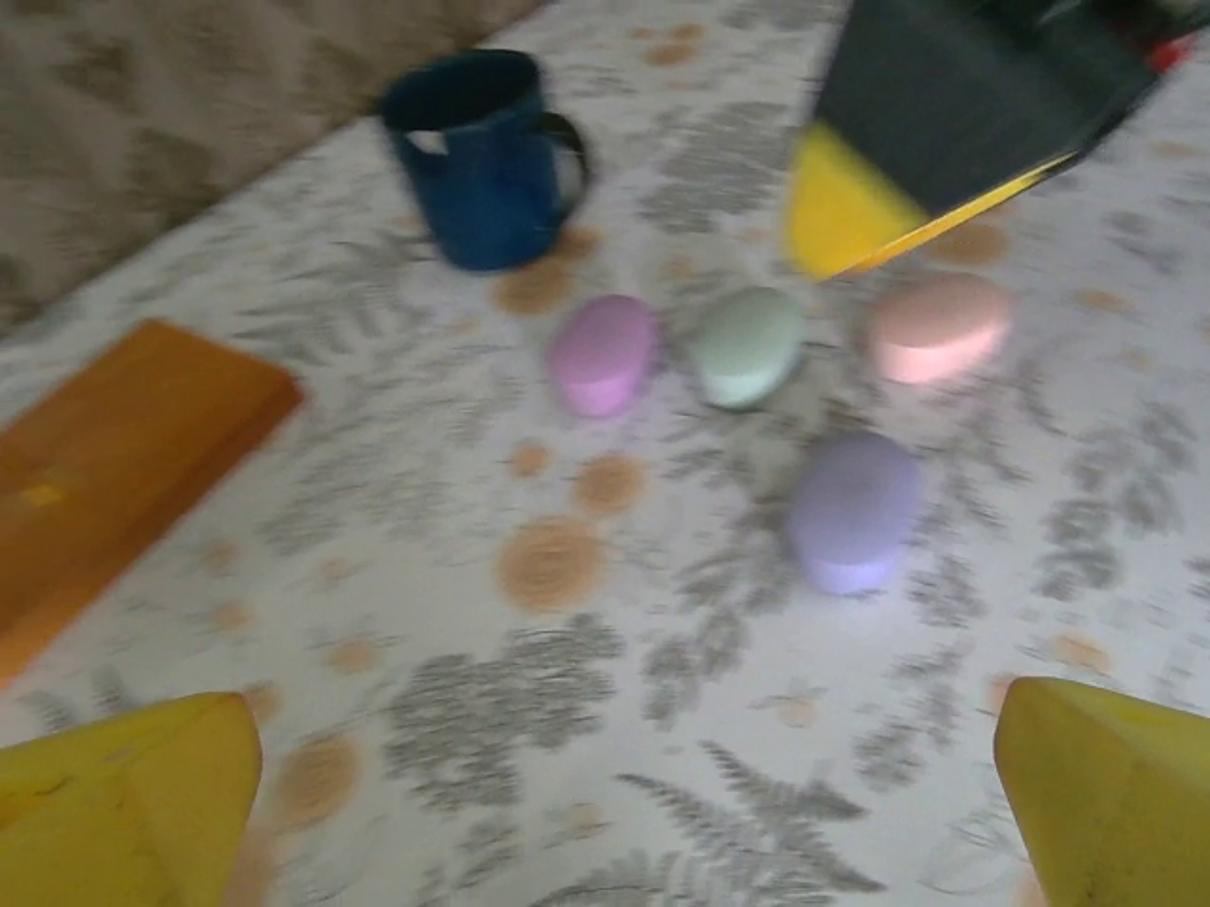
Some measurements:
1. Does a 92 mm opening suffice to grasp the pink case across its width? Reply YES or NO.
YES
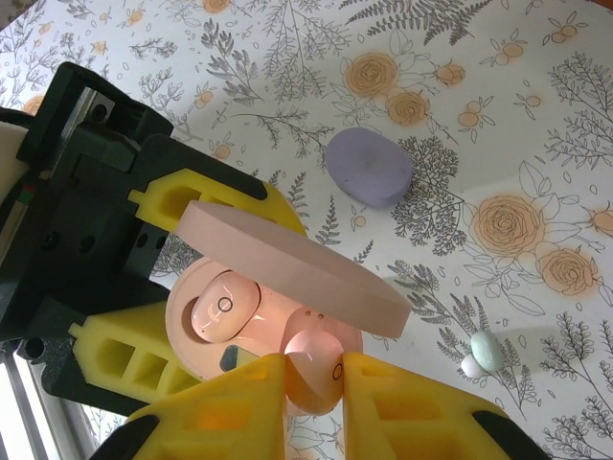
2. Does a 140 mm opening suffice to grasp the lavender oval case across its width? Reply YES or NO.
YES
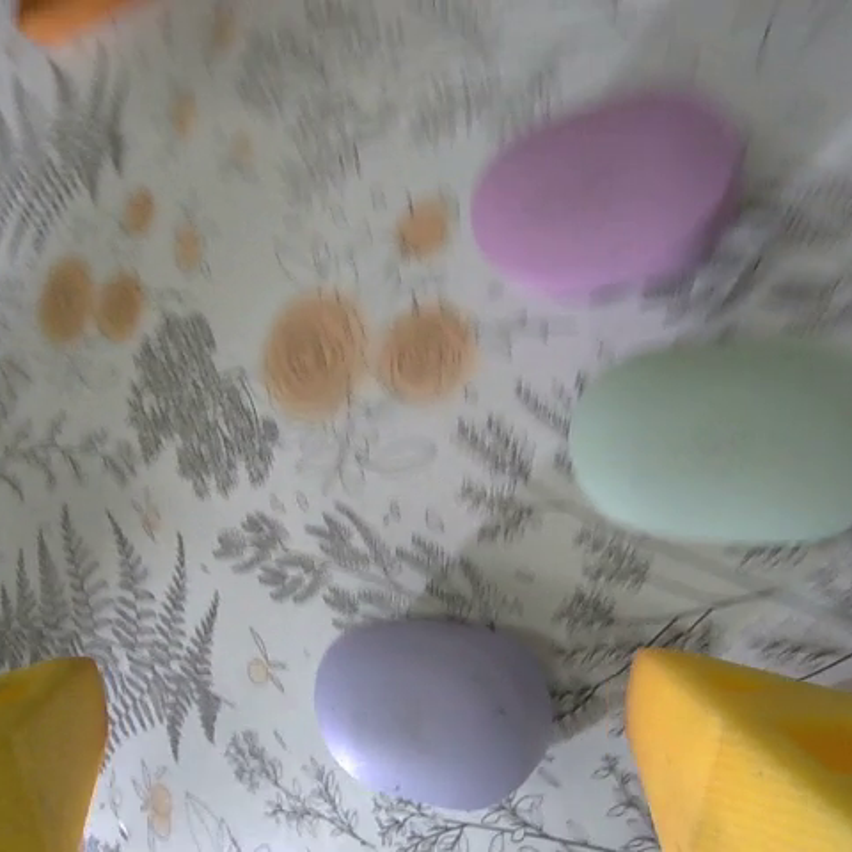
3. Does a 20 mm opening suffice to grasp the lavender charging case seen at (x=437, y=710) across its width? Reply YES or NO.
NO
